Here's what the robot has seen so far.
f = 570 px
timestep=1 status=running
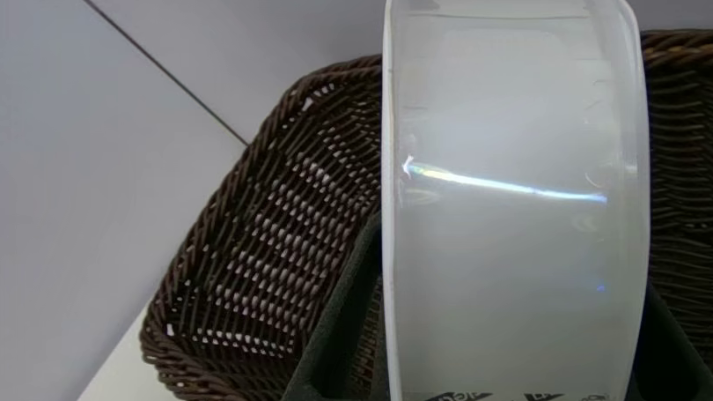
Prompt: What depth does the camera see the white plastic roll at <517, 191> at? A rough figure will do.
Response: 65mm.

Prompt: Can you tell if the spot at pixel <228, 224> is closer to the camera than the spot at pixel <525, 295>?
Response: No.

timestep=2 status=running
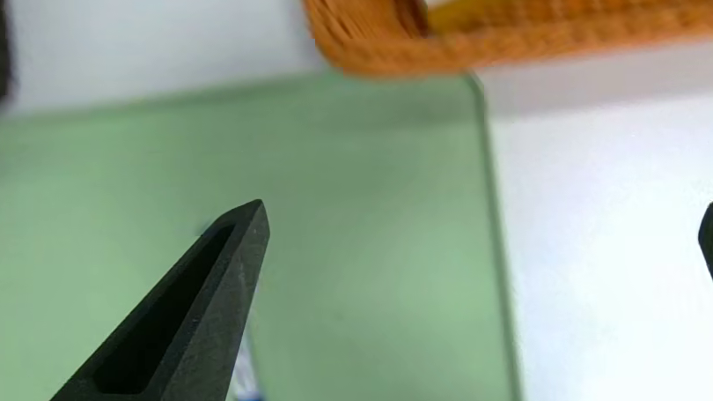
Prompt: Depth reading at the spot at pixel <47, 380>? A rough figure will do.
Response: 401mm.

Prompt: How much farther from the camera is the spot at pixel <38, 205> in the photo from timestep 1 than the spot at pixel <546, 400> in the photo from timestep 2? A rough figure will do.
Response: 173mm.

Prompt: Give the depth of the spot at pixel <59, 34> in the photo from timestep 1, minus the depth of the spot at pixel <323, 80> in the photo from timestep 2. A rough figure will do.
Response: 115mm.

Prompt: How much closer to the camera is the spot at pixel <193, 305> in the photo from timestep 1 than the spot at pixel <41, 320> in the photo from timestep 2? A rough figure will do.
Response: 74mm.

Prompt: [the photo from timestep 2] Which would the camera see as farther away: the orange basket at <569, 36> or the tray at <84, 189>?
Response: The tray.

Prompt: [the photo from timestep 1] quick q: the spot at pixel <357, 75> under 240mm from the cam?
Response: No.

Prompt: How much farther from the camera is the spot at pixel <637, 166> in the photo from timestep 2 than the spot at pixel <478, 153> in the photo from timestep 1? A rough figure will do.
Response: 271mm.

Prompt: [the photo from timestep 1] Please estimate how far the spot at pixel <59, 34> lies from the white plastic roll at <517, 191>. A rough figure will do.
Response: 521mm.

